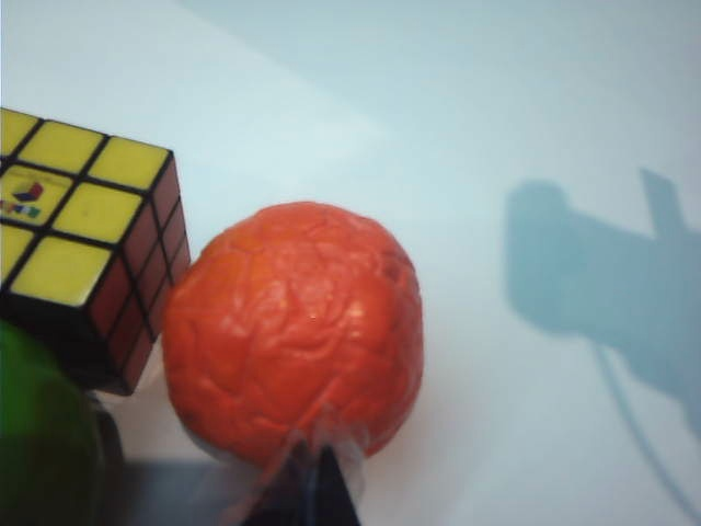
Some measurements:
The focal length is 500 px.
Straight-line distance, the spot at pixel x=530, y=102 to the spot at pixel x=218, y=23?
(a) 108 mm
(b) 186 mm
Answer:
(b)
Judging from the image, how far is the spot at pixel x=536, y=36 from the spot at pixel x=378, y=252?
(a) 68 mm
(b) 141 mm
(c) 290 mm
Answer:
(c)
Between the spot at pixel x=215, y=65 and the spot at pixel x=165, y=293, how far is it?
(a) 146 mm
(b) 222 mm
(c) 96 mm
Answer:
(a)
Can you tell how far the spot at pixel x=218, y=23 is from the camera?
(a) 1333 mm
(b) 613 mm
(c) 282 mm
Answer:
(c)
